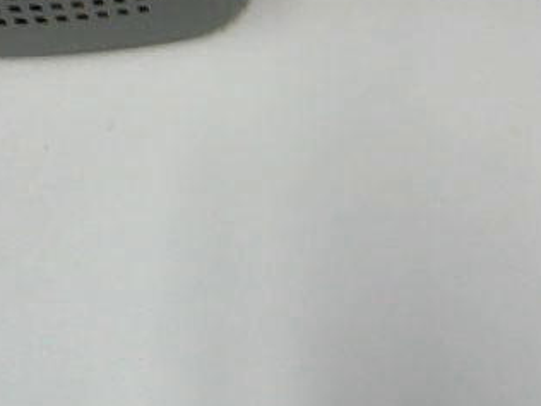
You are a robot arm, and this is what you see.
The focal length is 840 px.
Tell me the distance between the camera and the surface at x=206, y=340. I need it in cm. A rough figure will do. Spell it out.
thirty-seven centimetres
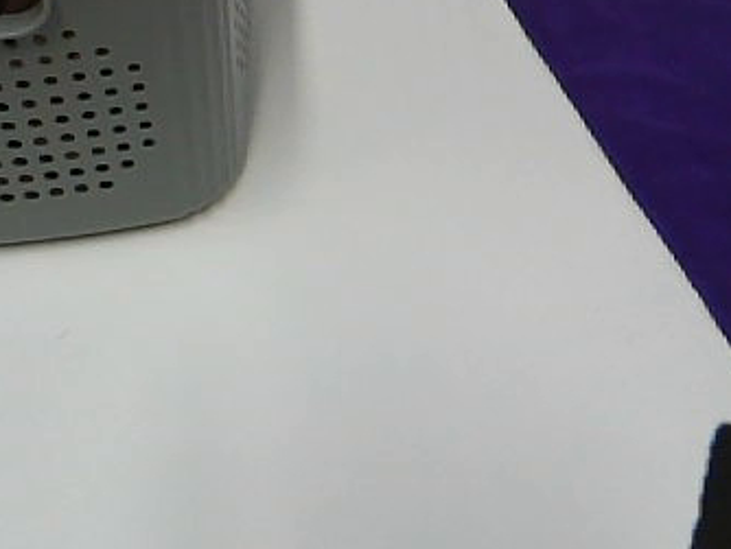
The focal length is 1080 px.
Tell me the distance between the camera and the surface at x=305, y=106. I need it in cm. A rough figure will do. Spell it out.
fifty centimetres
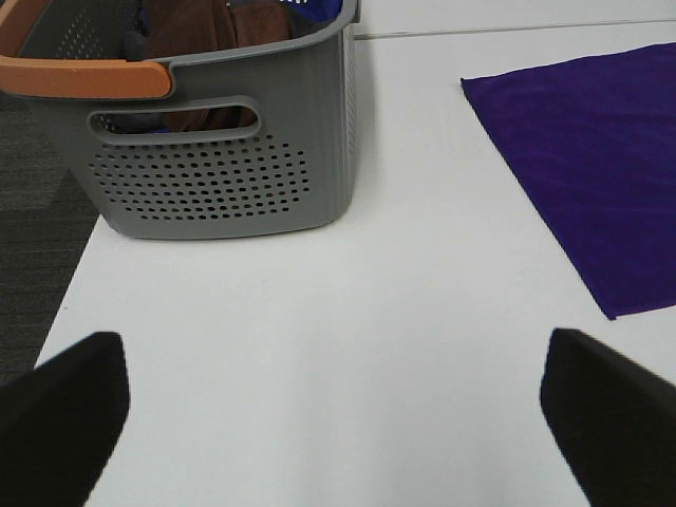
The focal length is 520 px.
Tell me the distance between the camera and the surface at x=167, y=95. I need it in cm. A rough figure will do. Spell it out.
thirty-three centimetres
